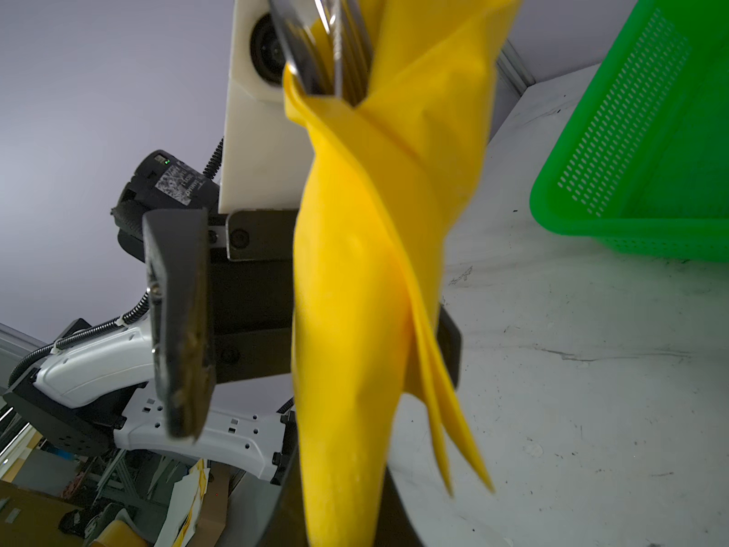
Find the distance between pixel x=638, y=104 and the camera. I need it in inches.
About 15.5 in.
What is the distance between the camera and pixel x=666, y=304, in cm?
About 31.5 cm.
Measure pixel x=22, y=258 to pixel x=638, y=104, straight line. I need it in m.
About 0.955 m.
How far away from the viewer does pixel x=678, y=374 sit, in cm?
About 28.4 cm.
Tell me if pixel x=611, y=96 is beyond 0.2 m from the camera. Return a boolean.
True
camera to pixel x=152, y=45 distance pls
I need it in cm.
About 47.5 cm.
